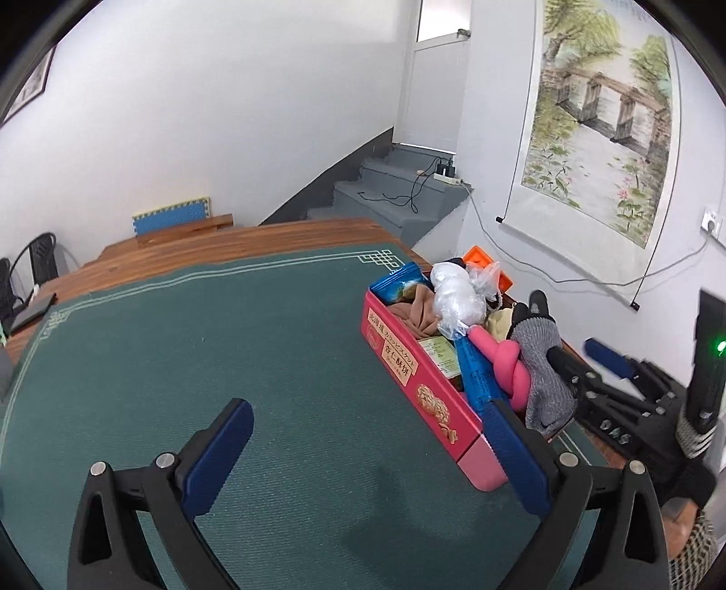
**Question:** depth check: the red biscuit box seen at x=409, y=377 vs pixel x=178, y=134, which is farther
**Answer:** Pixel x=178, y=134

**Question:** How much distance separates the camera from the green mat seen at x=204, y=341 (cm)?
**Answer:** 29.8 centimetres

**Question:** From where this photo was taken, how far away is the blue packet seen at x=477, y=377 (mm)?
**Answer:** 204 millimetres

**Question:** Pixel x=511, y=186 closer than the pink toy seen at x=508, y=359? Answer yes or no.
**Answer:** No

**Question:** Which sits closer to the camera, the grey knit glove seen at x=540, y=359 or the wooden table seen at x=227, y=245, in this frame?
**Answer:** The grey knit glove

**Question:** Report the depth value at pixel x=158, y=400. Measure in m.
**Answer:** 0.220 metres

